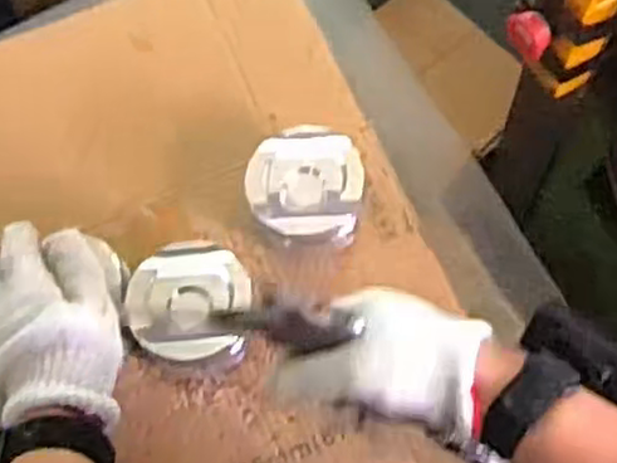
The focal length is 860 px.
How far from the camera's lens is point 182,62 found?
705 mm

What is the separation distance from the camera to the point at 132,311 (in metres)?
0.583

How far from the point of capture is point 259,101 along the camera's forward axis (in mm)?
692

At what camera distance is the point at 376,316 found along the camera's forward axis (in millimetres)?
462

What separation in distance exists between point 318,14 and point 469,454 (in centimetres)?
39.2

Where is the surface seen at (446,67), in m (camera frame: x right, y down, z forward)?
(0.283, -0.336, 1.760)

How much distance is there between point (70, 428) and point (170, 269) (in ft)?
0.411

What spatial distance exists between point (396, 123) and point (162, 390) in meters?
0.273

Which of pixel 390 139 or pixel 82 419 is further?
pixel 390 139

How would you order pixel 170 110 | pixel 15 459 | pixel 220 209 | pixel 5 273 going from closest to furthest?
pixel 15 459 < pixel 5 273 < pixel 220 209 < pixel 170 110

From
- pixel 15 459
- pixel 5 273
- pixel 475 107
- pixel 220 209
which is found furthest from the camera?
pixel 475 107

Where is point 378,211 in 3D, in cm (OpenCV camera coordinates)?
(5.3, -1.5, 65.3)

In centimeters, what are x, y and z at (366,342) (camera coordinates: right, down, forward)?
(3.1, 5.9, 45.5)

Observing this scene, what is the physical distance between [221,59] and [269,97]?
0.052 m

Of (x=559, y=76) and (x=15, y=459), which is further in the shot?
(x=559, y=76)

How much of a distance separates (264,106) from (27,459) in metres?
0.323

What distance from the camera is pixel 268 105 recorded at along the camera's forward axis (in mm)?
691

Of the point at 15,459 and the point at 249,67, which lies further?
the point at 249,67

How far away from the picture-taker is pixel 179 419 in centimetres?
60.8

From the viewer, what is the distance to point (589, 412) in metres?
0.417

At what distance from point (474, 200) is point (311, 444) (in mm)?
220

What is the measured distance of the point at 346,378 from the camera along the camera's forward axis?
0.458m

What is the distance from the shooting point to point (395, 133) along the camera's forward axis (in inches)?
26.93
